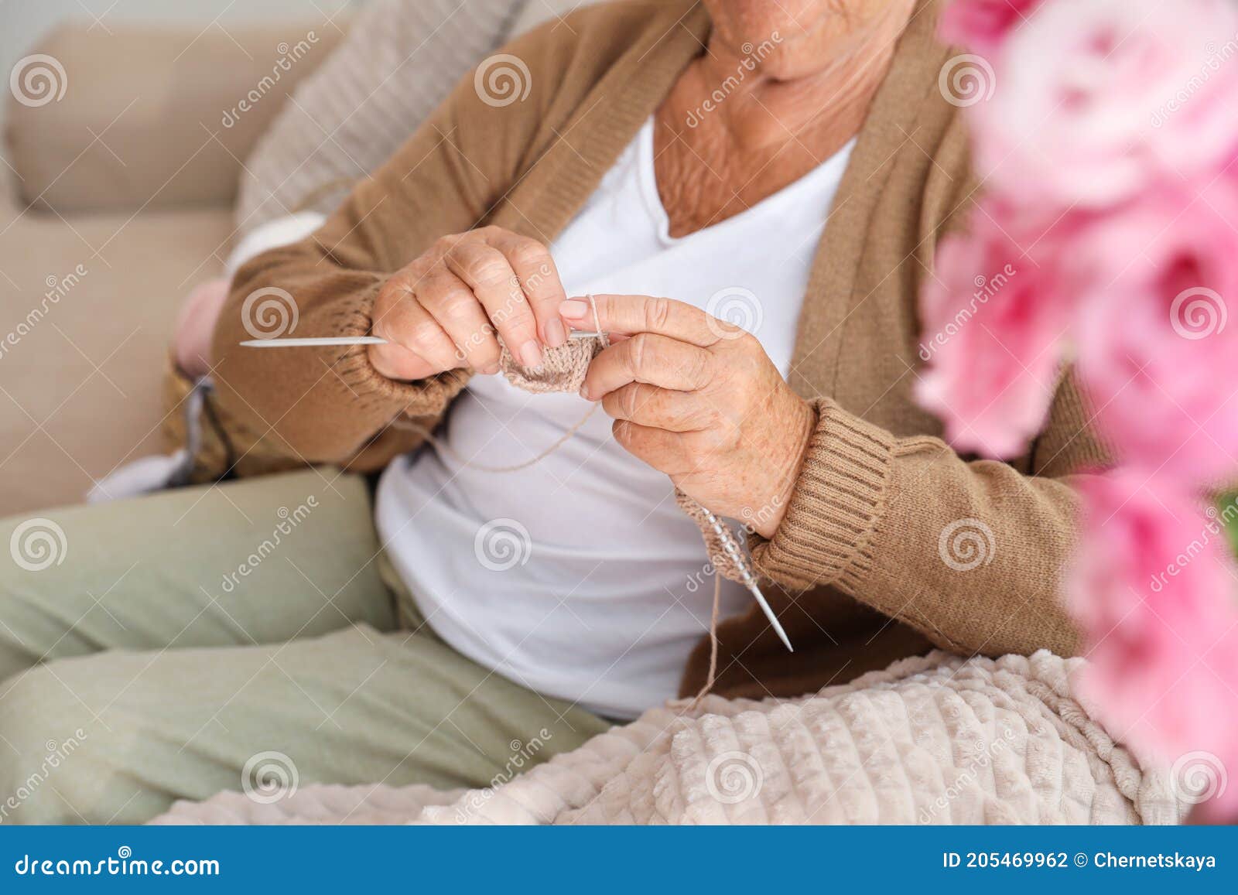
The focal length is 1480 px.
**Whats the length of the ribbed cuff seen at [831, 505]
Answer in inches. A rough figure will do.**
3 inches

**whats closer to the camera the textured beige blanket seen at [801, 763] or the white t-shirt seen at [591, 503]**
the textured beige blanket

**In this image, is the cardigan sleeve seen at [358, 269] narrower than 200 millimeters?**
yep

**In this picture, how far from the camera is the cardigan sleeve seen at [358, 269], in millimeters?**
956 millimeters

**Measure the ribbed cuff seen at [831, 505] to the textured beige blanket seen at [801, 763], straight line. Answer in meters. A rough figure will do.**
0.13 meters

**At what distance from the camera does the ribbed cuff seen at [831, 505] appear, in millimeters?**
723 millimeters

